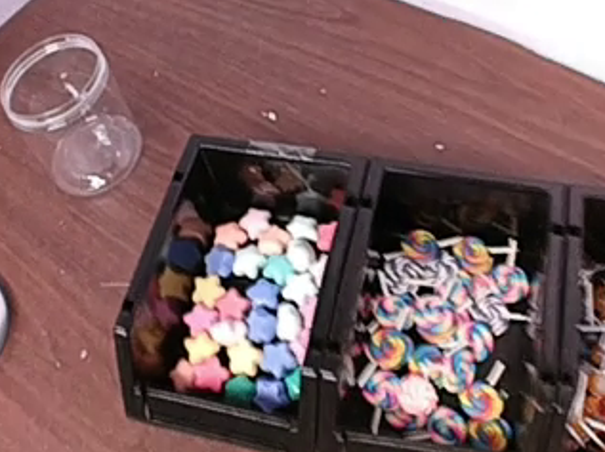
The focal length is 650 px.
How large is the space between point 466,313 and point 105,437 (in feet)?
0.827

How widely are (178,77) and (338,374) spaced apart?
340mm

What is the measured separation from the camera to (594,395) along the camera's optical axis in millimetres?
358

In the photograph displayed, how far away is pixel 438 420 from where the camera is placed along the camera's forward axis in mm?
374

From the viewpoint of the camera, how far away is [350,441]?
34.2 cm

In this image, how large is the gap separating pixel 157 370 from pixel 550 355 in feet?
0.763

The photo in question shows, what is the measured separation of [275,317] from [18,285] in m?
0.214

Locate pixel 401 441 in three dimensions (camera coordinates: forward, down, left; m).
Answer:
(0.337, 0.118, -0.051)

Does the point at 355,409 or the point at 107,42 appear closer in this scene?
the point at 355,409

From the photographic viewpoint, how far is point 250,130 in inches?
20.49

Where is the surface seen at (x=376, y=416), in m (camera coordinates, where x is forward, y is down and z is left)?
(0.383, 0.117, -0.043)

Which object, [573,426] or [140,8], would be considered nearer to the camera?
[573,426]

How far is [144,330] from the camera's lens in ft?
1.217

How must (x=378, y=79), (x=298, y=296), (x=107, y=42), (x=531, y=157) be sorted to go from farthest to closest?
(x=107, y=42) → (x=378, y=79) → (x=531, y=157) → (x=298, y=296)

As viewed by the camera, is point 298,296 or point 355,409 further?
point 298,296

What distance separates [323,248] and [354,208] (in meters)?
0.069

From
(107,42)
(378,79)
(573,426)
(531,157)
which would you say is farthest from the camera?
(107,42)

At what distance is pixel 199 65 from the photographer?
1.862 feet

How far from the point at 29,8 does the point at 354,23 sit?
0.371 metres

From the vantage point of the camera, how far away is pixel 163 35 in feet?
1.959

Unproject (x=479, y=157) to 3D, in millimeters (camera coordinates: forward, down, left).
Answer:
(476, -52, -134)

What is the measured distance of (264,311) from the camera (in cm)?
41.9

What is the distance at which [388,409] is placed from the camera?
0.379 metres
